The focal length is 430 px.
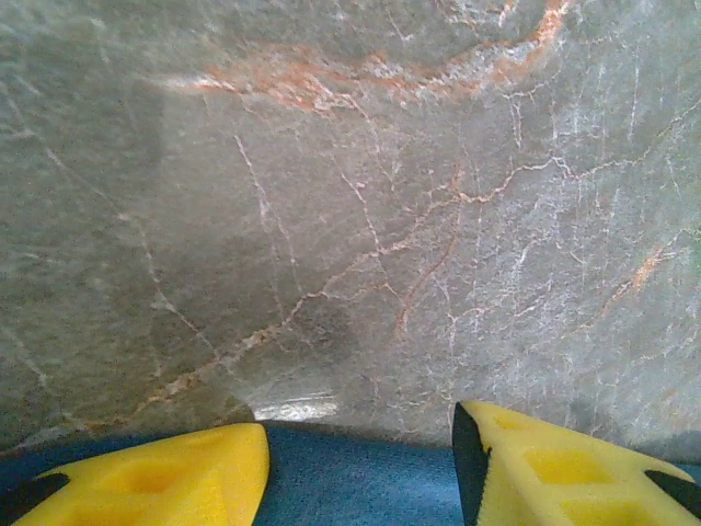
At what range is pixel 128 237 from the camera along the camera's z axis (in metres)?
0.070

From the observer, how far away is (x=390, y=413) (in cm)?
11.5

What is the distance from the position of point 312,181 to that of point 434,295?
4.7 centimetres

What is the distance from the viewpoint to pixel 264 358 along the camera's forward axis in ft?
0.295

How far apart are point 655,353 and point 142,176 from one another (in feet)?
0.734

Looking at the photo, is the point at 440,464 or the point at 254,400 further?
the point at 440,464

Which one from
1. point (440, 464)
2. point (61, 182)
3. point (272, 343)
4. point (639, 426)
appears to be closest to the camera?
point (61, 182)

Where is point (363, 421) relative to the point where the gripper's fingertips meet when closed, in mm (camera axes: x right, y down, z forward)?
(3, 6, 16)

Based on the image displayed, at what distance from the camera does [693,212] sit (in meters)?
0.181

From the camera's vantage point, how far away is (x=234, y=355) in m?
0.086

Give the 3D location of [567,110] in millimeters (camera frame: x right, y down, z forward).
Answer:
(63, -43, 120)

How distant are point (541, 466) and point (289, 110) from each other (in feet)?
0.246

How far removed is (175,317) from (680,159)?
0.613 ft

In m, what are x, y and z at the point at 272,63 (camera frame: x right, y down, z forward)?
(-0.013, -0.035, 0.074)

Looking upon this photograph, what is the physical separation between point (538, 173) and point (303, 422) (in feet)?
0.302

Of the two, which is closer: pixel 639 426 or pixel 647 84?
pixel 647 84

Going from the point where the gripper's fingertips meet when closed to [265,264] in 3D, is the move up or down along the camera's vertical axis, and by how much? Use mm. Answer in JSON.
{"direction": "up", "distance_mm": 35}

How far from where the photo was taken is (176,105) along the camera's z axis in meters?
0.068

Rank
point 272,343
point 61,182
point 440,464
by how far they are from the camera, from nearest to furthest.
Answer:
1. point 61,182
2. point 272,343
3. point 440,464

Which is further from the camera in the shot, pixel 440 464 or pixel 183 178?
pixel 440 464

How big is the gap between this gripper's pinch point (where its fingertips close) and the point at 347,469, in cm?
1.4

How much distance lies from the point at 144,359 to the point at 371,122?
0.207 feet

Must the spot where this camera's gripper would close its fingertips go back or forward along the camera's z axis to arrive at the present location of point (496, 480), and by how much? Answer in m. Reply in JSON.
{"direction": "back", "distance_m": 0.026}

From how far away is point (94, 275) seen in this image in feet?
0.224

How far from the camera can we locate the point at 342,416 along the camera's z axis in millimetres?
106

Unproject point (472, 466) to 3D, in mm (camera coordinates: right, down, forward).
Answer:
(24, 38, 80)

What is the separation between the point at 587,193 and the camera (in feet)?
0.448
